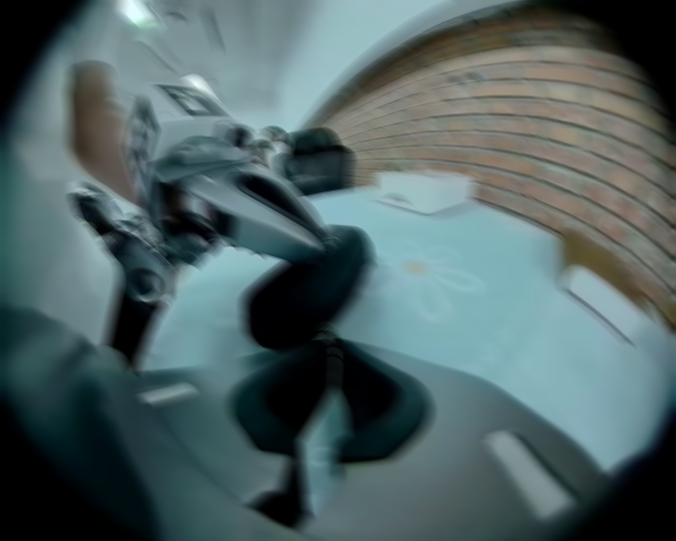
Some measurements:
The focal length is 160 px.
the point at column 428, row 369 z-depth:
10.5 cm
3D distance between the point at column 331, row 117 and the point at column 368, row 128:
69.3 cm
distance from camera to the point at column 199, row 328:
13.8 cm
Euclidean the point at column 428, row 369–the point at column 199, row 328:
23.2 cm
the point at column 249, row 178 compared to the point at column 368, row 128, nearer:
the point at column 249, row 178
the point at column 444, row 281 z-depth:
16.2 cm
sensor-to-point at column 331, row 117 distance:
119.2 cm
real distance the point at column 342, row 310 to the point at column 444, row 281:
12.2 cm
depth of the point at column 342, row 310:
12.6 cm
